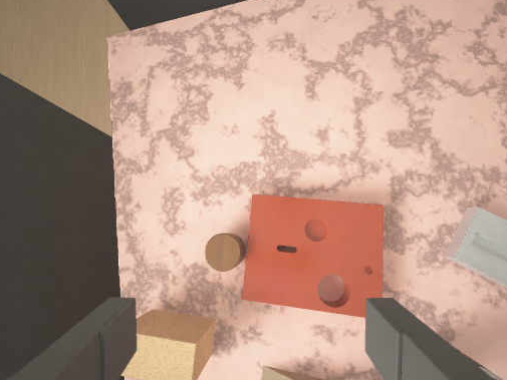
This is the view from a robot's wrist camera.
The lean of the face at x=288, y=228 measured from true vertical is 90 deg.
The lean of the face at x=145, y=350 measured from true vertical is 90 deg.
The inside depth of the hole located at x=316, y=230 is 0.6 centimetres.
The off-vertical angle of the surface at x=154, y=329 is 0 deg.
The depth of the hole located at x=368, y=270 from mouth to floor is 0.4 centimetres.
